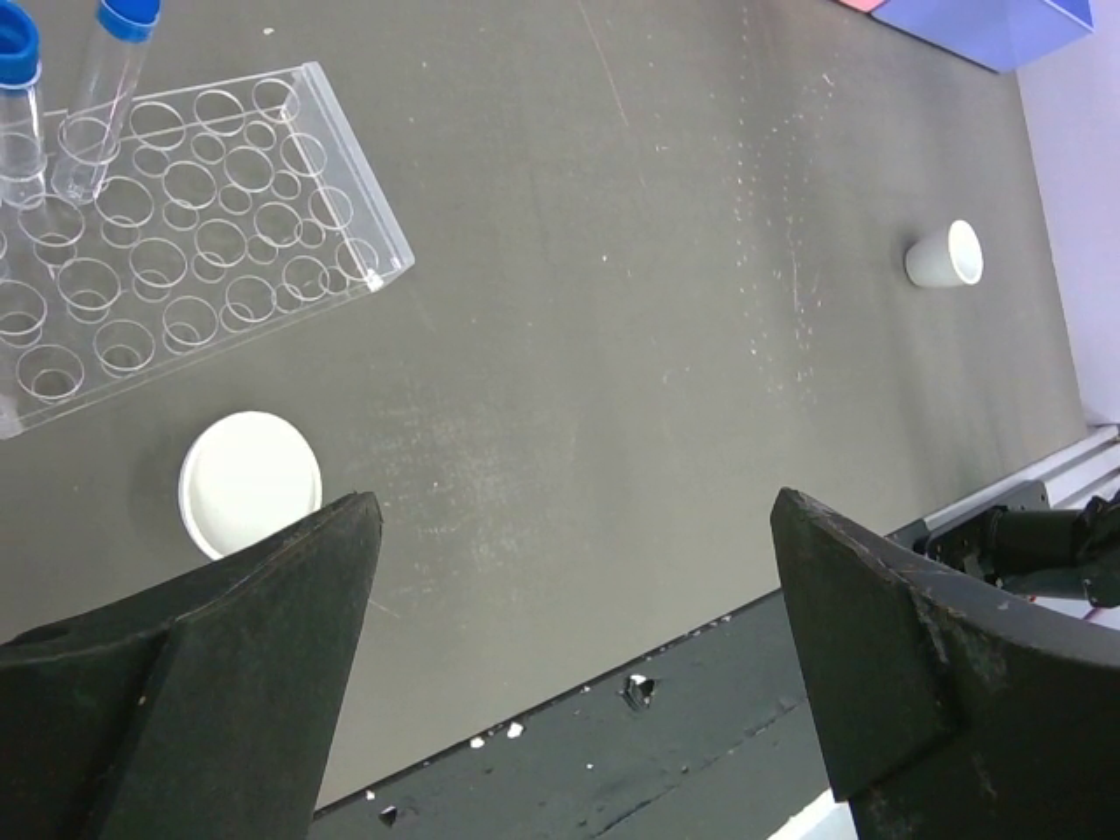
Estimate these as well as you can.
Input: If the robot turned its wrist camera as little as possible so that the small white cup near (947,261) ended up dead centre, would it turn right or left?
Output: Right.
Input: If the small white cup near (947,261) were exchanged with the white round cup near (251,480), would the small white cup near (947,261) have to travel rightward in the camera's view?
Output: No.
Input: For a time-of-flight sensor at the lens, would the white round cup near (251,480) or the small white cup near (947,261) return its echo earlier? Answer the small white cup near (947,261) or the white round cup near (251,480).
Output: The white round cup.
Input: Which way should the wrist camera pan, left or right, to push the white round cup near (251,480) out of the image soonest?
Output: Right.
